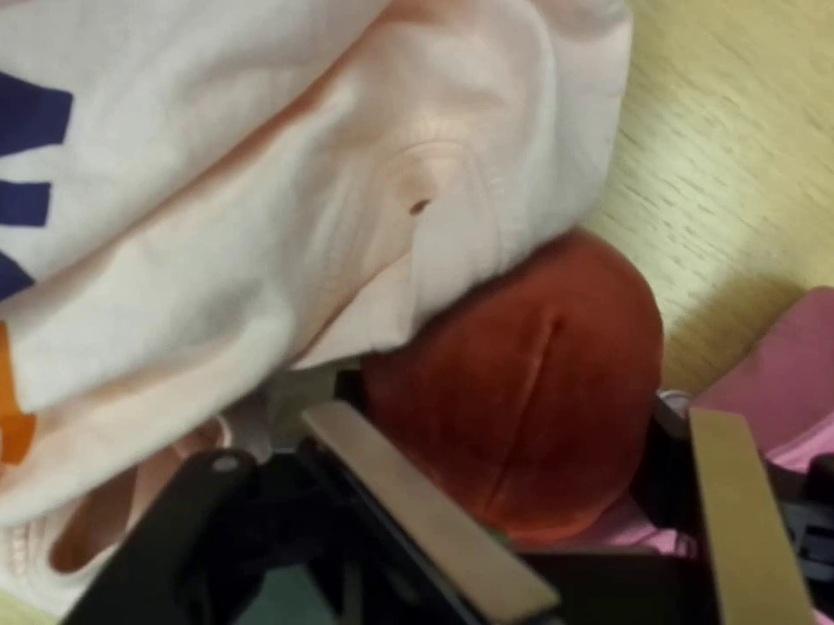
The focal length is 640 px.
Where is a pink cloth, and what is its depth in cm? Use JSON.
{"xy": [822, 389], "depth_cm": 15.1}
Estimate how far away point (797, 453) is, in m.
0.145
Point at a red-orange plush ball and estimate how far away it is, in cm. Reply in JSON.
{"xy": [509, 400], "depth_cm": 13.0}
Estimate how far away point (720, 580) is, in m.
0.078
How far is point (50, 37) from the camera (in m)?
0.122
